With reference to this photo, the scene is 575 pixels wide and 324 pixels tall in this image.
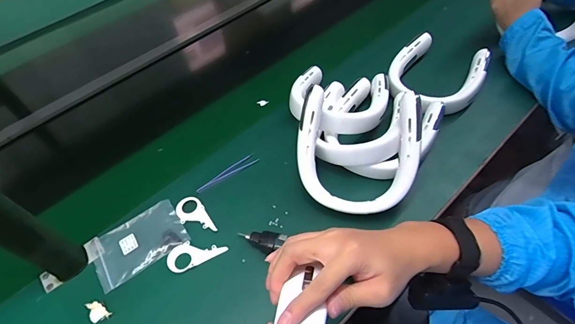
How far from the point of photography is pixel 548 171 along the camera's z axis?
905 millimetres

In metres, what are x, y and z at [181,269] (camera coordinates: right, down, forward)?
(-0.168, 0.170, 0.534)

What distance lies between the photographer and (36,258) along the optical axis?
0.478 metres

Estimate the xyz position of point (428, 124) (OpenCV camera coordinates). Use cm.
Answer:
(25.7, -6.8, 61.4)

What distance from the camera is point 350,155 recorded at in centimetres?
57.5

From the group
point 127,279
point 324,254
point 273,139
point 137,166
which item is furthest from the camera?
point 137,166

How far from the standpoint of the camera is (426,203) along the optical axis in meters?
0.576

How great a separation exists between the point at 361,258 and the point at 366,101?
1.599ft

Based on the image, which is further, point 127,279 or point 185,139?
point 185,139

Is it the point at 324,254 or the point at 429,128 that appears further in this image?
the point at 429,128

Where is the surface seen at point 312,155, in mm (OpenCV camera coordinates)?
(42, -11, 564)

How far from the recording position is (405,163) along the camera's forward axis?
0.531 metres

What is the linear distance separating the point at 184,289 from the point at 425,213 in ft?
1.334

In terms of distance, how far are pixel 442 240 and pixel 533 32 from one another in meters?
0.627

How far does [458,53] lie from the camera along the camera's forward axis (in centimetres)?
77.5

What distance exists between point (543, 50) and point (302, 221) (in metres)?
0.622

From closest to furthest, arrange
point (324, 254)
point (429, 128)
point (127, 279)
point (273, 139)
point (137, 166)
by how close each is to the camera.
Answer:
point (324, 254)
point (127, 279)
point (429, 128)
point (273, 139)
point (137, 166)

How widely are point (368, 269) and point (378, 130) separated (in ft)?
1.290

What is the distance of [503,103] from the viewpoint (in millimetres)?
703

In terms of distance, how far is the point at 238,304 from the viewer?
0.484 m

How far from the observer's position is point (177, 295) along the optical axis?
509 mm

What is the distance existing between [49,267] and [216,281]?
25.4 centimetres
